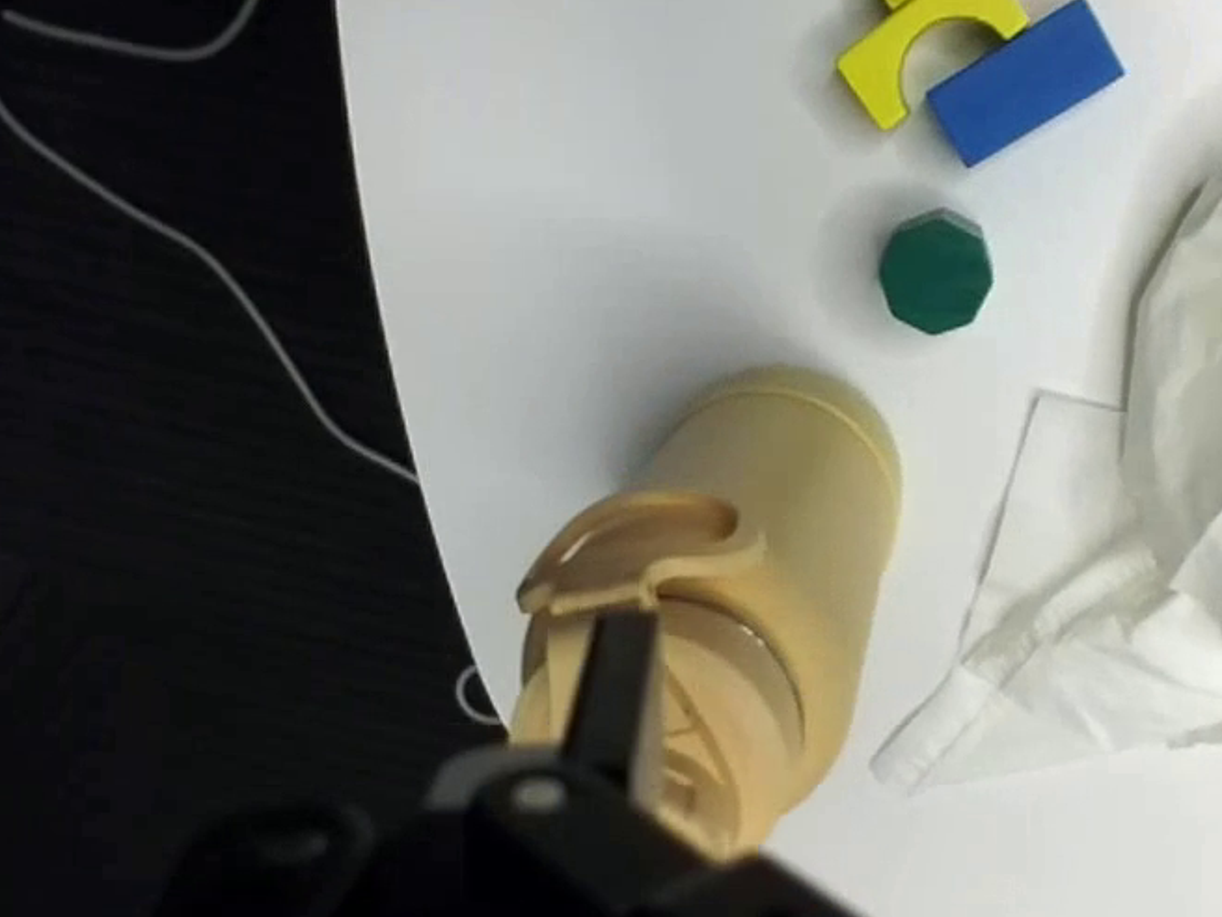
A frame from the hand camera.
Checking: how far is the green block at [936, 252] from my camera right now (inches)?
It's 19.1 inches away.
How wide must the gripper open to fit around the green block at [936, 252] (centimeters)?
That'd be about 3.9 centimeters.
